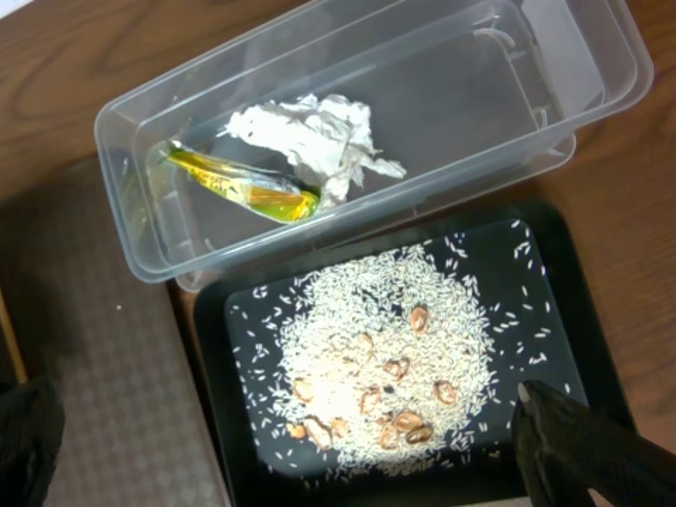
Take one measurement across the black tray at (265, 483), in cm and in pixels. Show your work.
True size ≈ 29.1 cm
Opposite edges: (215, 426), (599, 327)
Size in the image = √((599 − 215)² + (426 − 327)²) = 397 px
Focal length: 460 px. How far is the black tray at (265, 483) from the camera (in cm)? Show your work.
Distance from the camera = focal length × true size / size in the image = 460 × 29.1 / 397 = 33.7 cm
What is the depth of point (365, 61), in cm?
37.3
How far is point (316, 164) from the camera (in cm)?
35.2
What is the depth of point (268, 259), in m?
0.38
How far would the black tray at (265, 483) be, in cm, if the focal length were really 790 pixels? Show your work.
Distance from the camera = focal length × true size / size in the image = 790 × 29.1 / 397 = 57.9 cm
